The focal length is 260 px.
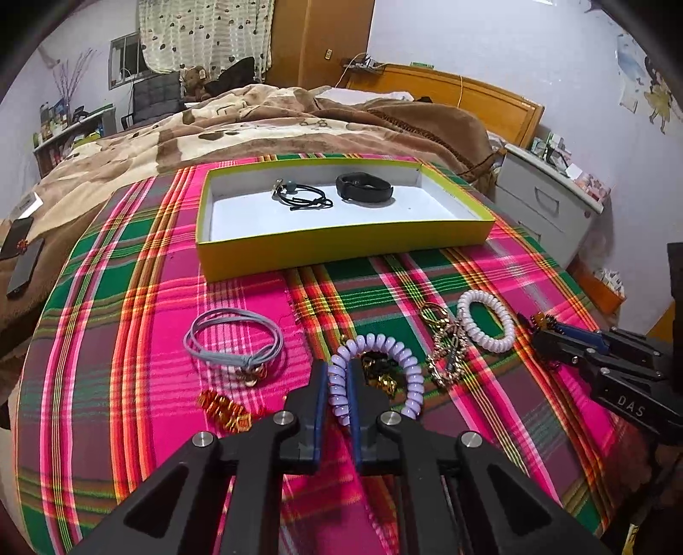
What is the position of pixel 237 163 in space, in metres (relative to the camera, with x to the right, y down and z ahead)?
(-0.151, -0.203, 0.335)

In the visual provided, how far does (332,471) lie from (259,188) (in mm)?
277

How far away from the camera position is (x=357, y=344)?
13.6 centimetres

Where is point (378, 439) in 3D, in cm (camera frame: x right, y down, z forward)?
(1.2, 4.1, 6.9)

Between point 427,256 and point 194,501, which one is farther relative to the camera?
point 427,256

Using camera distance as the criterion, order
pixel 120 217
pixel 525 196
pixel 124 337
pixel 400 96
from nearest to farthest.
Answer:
pixel 124 337 < pixel 120 217 < pixel 525 196 < pixel 400 96

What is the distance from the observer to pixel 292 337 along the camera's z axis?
0.151m

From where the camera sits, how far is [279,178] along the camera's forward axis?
272 millimetres

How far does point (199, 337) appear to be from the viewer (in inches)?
5.54

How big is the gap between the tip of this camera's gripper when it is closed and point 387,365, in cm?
2.9

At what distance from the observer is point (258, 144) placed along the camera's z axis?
56.2 cm

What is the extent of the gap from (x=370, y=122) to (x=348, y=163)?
30.45 inches

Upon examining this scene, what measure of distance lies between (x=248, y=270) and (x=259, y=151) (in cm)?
50.5

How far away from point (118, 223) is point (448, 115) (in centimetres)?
99.4

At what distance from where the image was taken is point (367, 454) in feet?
0.209

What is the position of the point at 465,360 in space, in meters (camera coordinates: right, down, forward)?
(0.083, 0.040, 0.154)

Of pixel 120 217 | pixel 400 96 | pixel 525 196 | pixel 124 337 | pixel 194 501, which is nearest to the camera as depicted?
pixel 194 501

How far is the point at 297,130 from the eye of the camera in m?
0.660

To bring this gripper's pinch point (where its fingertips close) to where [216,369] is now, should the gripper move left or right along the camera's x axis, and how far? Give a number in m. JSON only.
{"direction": "left", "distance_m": 0.067}

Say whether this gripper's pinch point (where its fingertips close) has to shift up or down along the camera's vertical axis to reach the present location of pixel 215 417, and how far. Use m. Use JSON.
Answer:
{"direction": "down", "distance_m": 0.024}

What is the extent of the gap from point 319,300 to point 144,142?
36.42 inches

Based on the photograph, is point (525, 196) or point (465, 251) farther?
point (525, 196)

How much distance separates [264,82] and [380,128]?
194.2 cm

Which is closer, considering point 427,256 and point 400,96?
point 427,256

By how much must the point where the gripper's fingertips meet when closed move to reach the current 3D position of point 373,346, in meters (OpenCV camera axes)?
(0.019, -0.009, 0.006)

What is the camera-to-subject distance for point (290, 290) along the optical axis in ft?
0.578

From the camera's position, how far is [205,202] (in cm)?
20.4
